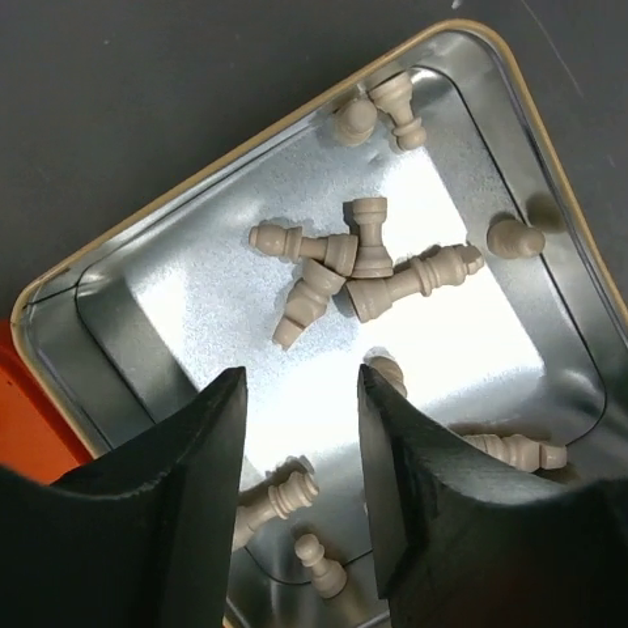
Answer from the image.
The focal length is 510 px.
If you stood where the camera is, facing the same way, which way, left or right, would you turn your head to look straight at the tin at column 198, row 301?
left

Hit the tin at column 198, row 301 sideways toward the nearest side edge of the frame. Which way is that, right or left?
left

